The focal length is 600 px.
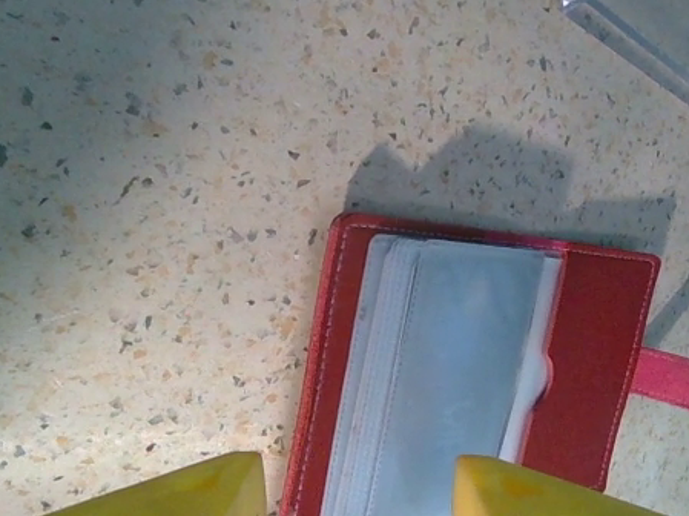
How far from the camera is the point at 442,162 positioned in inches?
6.91

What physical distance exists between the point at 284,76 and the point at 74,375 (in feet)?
0.27

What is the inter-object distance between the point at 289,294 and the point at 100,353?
48 millimetres

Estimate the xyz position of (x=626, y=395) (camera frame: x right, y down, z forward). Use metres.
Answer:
(0.118, 0.057, 0.247)

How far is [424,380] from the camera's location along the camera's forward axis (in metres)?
0.17

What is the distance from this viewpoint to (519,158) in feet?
0.64

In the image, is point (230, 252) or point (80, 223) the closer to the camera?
point (80, 223)

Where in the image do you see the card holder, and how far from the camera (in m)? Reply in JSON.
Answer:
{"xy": [596, 361], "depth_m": 0.232}

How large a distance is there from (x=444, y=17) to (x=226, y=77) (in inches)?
2.63

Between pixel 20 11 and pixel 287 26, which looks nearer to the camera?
pixel 20 11

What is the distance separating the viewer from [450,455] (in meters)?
0.19

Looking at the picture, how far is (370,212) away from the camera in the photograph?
16.5cm

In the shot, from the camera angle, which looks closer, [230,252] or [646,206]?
[230,252]

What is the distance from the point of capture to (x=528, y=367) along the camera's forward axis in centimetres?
21.1

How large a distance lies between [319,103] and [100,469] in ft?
0.33

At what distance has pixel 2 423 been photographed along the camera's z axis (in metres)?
0.12

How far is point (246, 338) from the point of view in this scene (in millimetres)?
152

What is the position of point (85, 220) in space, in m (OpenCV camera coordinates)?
(-0.054, -0.008, 0.124)
